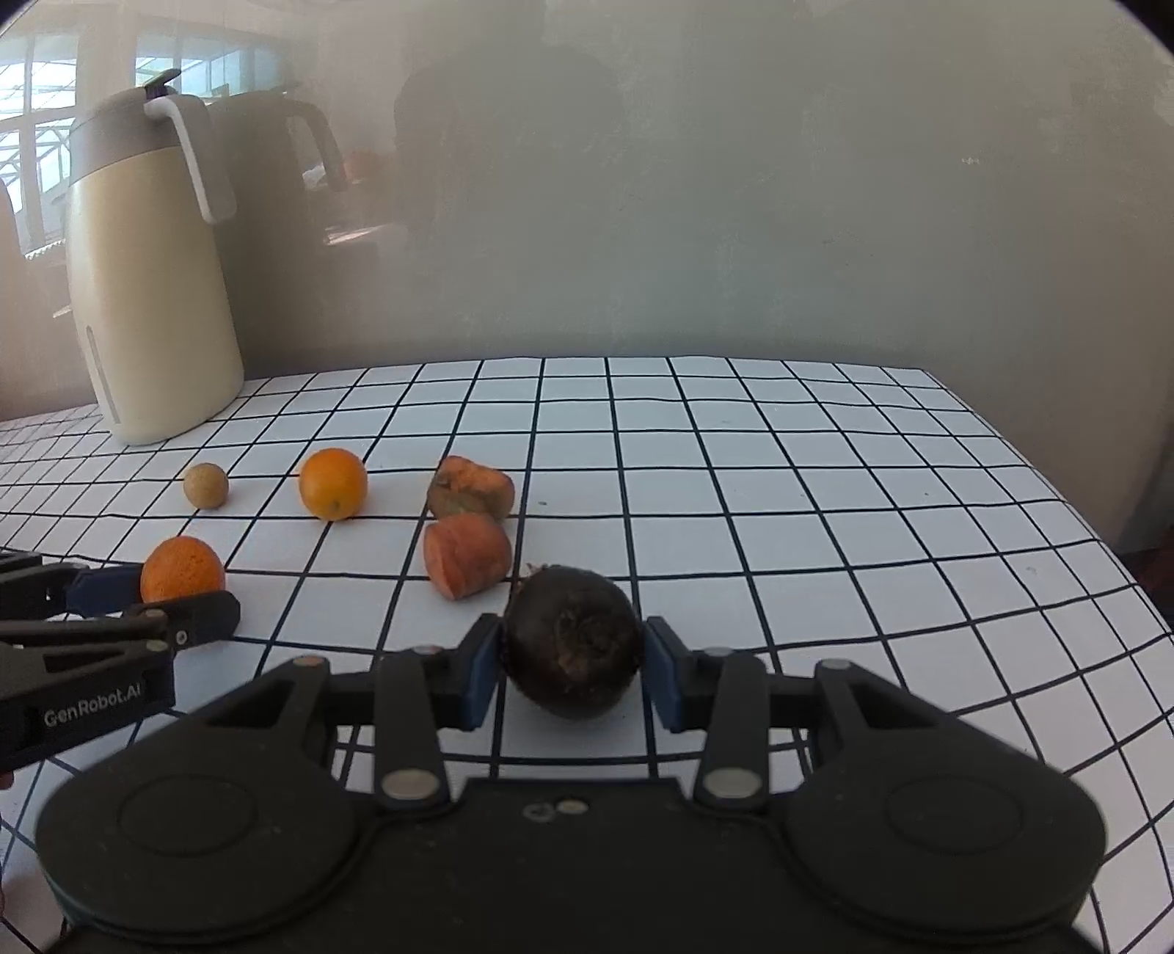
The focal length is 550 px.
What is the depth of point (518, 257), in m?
0.386
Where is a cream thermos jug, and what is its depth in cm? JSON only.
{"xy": [161, 240], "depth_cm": 26.2}
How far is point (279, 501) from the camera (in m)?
0.260
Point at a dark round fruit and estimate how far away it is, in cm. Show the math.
Location: (572, 643)
Endpoints: (509, 604), (632, 678)
Span in pixels = √((632 - 509)² + (678 - 604)²) = 144 px
Real span ≈ 3.5 cm
Distance from the camera = focal length × real span / span in pixels = 550 × 3.5 / 144 = 13.4 cm
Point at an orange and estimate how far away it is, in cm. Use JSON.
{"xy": [332, 481], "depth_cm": 23.0}
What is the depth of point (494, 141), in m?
0.335
